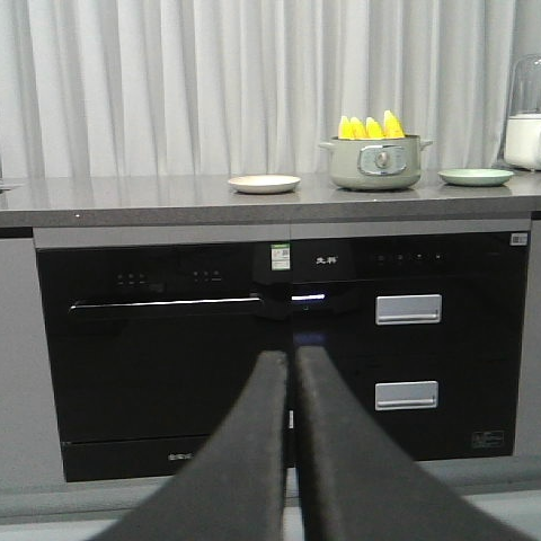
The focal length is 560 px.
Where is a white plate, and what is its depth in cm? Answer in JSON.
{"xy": [253, 186], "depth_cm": 146.5}
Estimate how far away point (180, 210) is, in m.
1.27
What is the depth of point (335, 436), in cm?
8.0
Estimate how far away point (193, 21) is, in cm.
179.3
